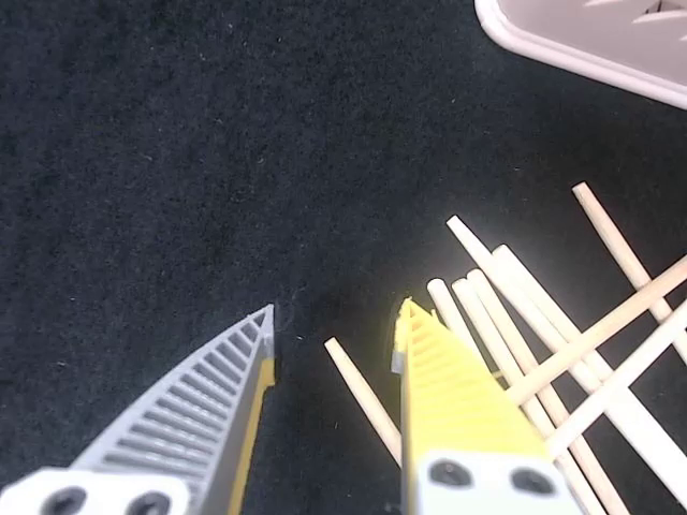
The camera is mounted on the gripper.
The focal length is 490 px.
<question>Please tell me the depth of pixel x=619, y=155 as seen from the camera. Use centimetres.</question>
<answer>16.3 cm.</answer>
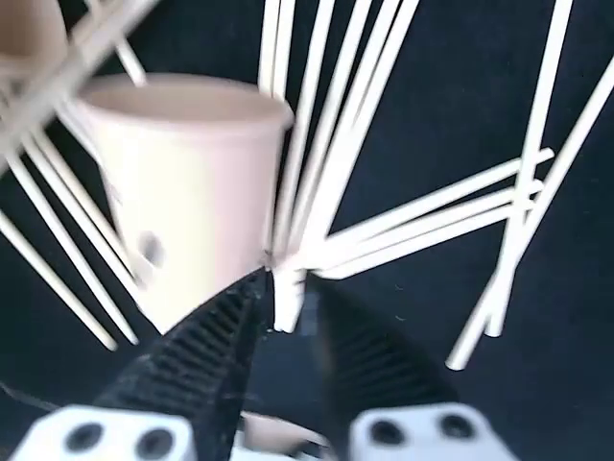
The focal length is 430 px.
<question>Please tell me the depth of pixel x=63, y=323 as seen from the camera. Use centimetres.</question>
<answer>25.6 cm.</answer>
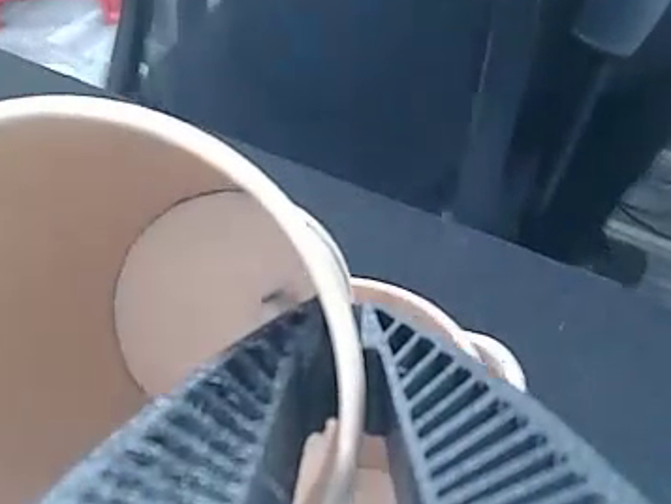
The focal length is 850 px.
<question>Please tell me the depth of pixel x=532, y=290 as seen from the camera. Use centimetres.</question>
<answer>41.8 cm.</answer>
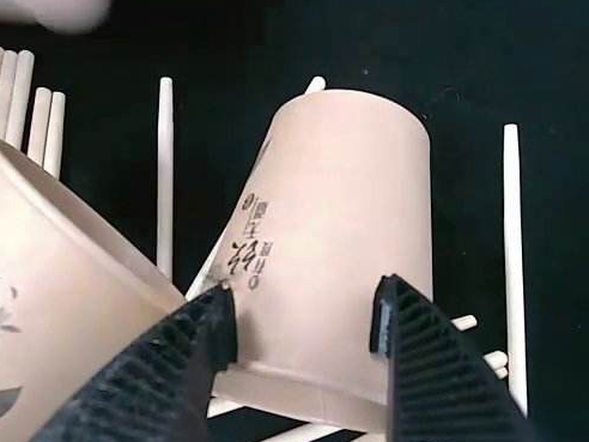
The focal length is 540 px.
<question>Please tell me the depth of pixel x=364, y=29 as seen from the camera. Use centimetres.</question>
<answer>21.3 cm.</answer>
